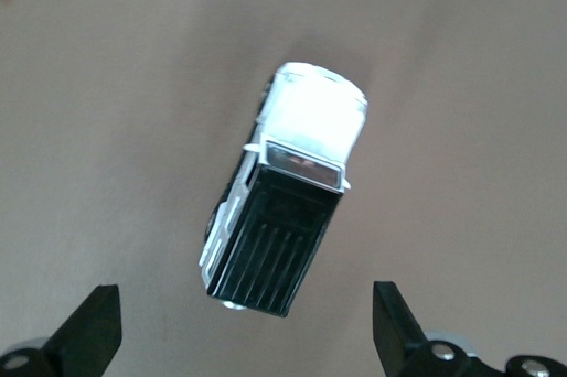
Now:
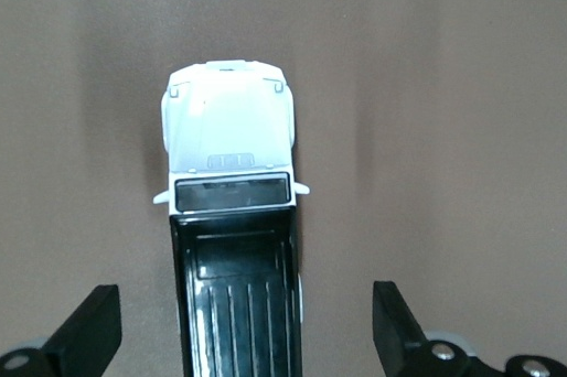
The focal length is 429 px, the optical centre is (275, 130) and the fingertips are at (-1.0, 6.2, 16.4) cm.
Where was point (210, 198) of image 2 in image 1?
[287, 163]
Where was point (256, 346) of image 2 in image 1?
[271, 278]
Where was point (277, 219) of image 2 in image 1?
[327, 196]
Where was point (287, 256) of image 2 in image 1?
[322, 223]
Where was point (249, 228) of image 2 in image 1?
[307, 194]
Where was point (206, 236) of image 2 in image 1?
[277, 187]
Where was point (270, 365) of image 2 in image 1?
[274, 292]
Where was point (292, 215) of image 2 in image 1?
[338, 198]
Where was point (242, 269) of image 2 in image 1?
[289, 220]
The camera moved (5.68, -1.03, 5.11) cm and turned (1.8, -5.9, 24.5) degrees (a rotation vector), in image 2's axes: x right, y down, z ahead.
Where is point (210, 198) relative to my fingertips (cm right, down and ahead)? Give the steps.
Same point in image 1: (287, 163)
Lens distortion: small
With the camera's turn undone = (287, 163) rotated by (-1.8, 5.9, -24.5) degrees = (346, 159)
Shift in x = 346 − 210 = 136 px
Pixels from centre = 346 − 275 = 71 px
Depth = (focal length × move right − pixels from centre × move ahead) / shift = (429 × 5.68 − 71 × 5.11) / 136 = (2436.72 − 362.81) / 136 = 2073.91 / 136 = 15.2 cm
Right of the camera = (x − centre x) × depth / focal length = (210 − 275) × 15.2 / 429 = -2.3 cm
Down from the camera = (y − centre y) × depth / focal length = (198 − 130) × 15.2 / 429 = 2.4 cm
Offset = (right, down, depth) − fingertips = (-2.3, 2.4, 15.2) − (-1.0, 6.2, 16.4) = (-1.3, -3.8, -1.2) cm
Would closing now pinch that exact spot? no
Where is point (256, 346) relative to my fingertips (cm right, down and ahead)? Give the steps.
Same point in image 1: (271, 278)
Lens distortion: small
With the camera's turn undone = (271, 278) rotated by (-1.8, 5.9, -24.5) degrees = (380, 273)
Shift in x = 380 − 256 = 124 px
Pixels from centre = 380 − 275 = 105 px
Depth = (focal length × move right − pixels from centre × move ahead) / shift = (429 × 5.68 − 105 × 5.11) / 124 = (2436.72 − 536.55) / 124 = 1900.17 / 124 = 15.3 cm
Right of the camera = (x − centre x) × depth / focal length = (256 − 275) × 15.3 / 429 = -0.7 cm
Down from the camera = (y − centre y) × depth / focal length = (346 − 130) × 15.3 / 429 = 7.7 cm
Offset = (right, down, depth) − fingertips = (-0.7, 7.7, 15.3) − (-1.0, 6.2, 16.4) = (0.3, 1.5, -1.1) cm
Would closing now pinch that exact spot? maybe
